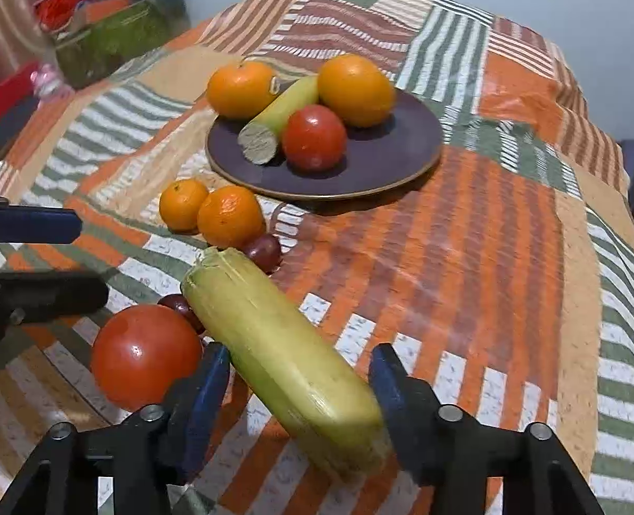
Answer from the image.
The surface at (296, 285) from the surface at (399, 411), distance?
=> 95 mm
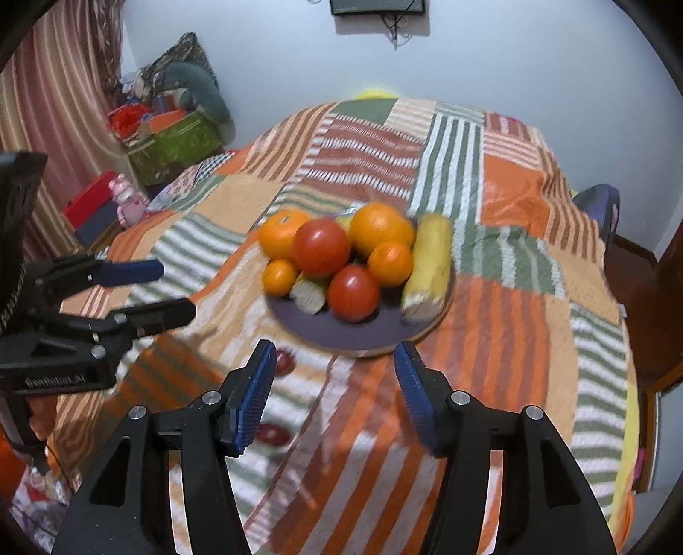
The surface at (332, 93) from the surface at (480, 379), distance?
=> 1341 mm
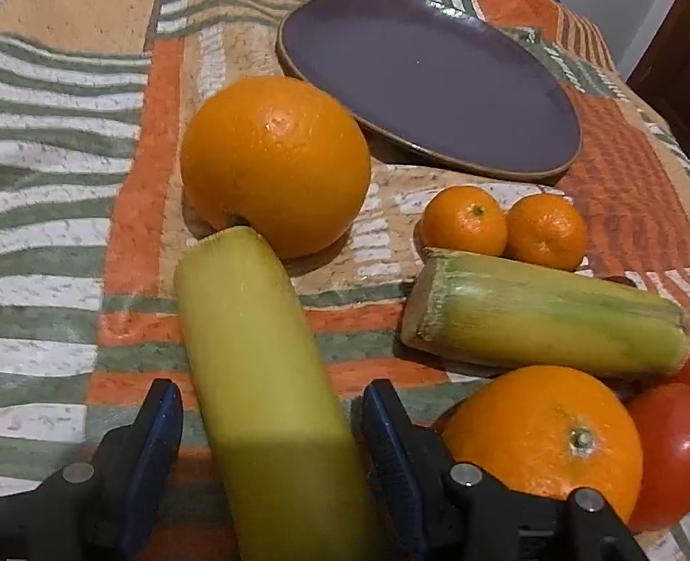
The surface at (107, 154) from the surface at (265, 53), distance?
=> 107 mm
